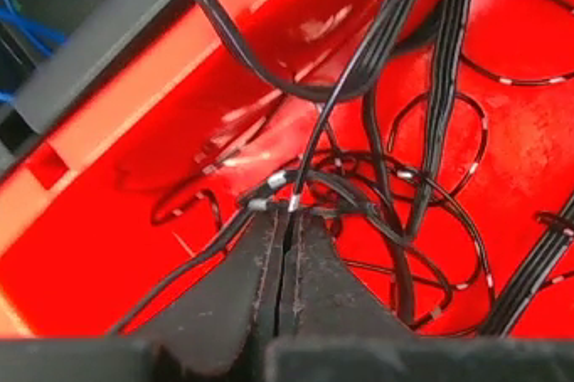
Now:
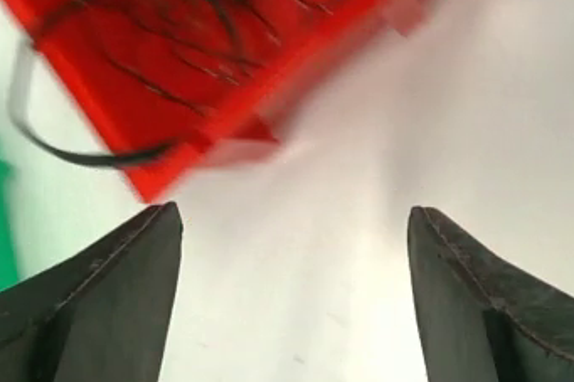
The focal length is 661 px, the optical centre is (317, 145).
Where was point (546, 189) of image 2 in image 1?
out of view
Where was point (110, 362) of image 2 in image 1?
on the gripper
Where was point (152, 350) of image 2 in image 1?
on the gripper
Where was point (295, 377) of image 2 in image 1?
out of view
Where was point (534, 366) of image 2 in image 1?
on the gripper
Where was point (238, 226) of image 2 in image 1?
out of view
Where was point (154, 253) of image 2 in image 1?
on the gripper
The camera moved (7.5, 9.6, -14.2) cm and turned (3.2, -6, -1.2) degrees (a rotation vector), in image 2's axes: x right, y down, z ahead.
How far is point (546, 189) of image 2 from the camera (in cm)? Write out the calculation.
Same point in image 1: out of view, so can't triangulate
Depth by eye ≈ 28.8 cm
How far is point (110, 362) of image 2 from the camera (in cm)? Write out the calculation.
Same point in image 1: it moves with the camera, so can't triangulate
Depth by eye ≈ 10.0 cm
